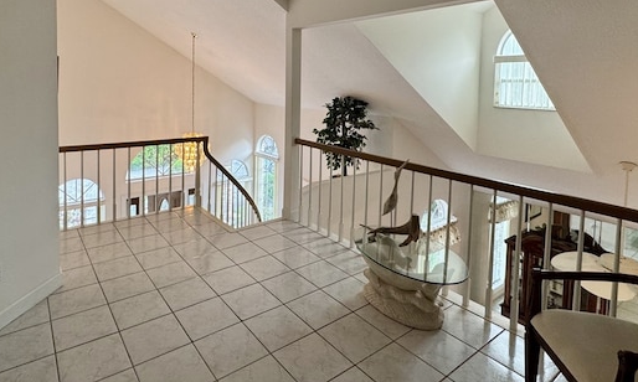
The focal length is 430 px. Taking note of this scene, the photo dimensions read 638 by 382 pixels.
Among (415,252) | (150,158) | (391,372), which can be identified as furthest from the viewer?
(150,158)

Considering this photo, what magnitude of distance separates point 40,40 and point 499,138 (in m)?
5.18

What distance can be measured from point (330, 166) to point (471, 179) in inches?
118

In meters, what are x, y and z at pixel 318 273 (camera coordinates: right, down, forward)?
(0.00, 0.67, 3.53)

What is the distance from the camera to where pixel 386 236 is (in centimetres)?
292

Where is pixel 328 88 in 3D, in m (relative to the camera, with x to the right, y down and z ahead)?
(0.15, -1.62, 6.78)

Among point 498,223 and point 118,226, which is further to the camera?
point 498,223

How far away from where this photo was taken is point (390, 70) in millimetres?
5040

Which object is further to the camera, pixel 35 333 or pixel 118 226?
pixel 118 226

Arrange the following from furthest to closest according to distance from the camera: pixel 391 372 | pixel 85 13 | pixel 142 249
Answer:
pixel 85 13
pixel 142 249
pixel 391 372

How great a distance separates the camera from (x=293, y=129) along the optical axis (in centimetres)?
486

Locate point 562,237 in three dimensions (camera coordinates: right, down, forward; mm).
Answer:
(3711, 706, 6508)

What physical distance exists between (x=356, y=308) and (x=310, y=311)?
322mm

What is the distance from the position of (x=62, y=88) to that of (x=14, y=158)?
5989mm

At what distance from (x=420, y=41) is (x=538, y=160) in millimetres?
2100

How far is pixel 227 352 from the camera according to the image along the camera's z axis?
8.03 feet

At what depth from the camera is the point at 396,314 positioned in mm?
2818

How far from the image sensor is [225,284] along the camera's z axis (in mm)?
3287

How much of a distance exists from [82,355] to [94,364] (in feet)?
0.42

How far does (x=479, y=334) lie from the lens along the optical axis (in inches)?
106

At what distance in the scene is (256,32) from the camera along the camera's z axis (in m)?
6.04

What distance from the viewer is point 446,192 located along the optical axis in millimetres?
7553

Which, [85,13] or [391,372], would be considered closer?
[391,372]
